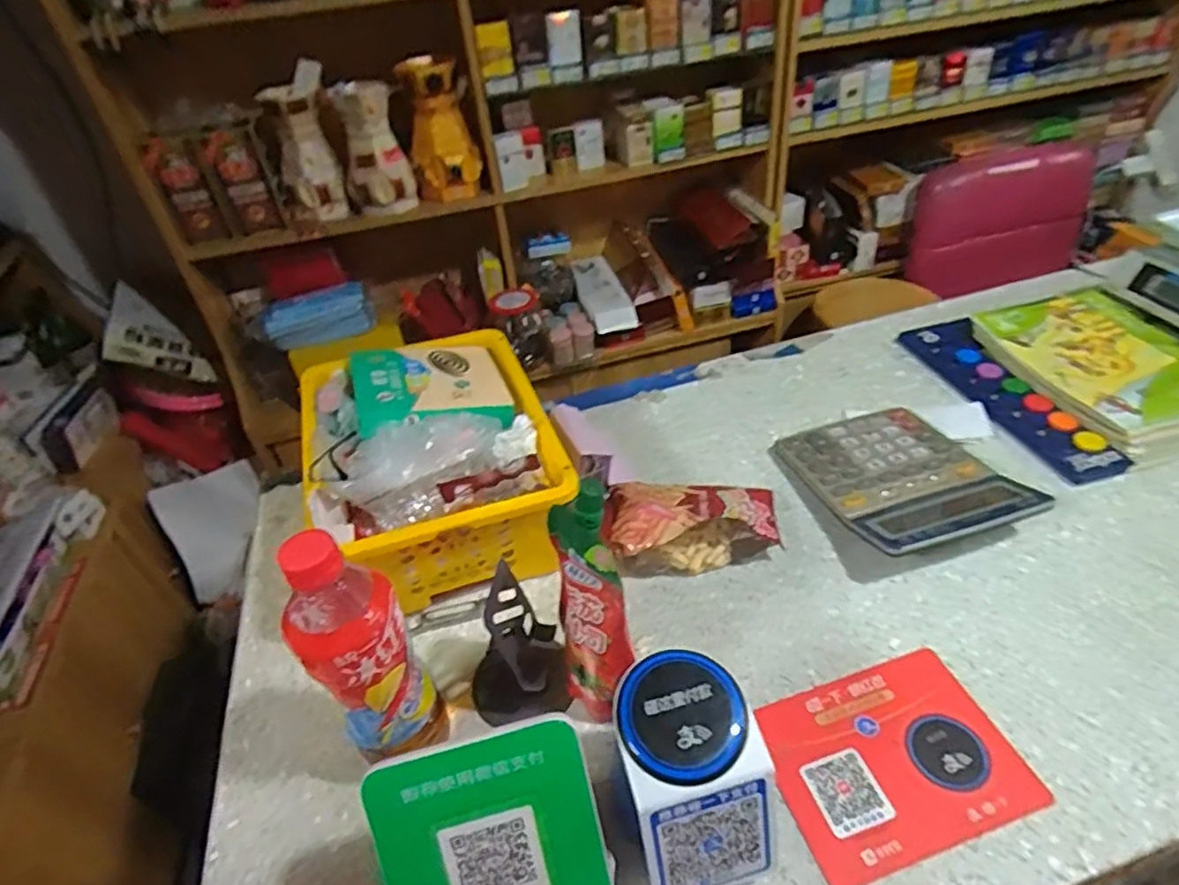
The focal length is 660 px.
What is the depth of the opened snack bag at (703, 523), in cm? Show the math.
Opposite edges: (602, 532), (780, 534)
Physical size ~ 16.1 cm
Size in pixels = sqrt((780 - 602)**2 + (534 - 532)**2) = 178 px
Depth = focal length * physical size / size in pixels = 660 * 16.1 / 178 = 59.7 cm
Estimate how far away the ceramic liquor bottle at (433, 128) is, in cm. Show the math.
Opposite edges: (424, 54), (455, 200)
Physical size ~ 27.7 cm
Size in pixels = sqrt((455 - 424)**2 + (200 - 54)**2) = 149 px
Depth = focal length * physical size / size in pixels = 660 * 27.7 / 149 = 122.7 cm
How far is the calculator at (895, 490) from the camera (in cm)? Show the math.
Opposite edges: (773, 446), (1053, 503)
Physical size ~ 26.9 cm
Size in pixels = sqrt((1053 - 773)**2 + (503 - 446)**2) = 286 px
Depth = focal length * physical size / size in pixels = 660 * 26.9 / 286 = 62.1 cm
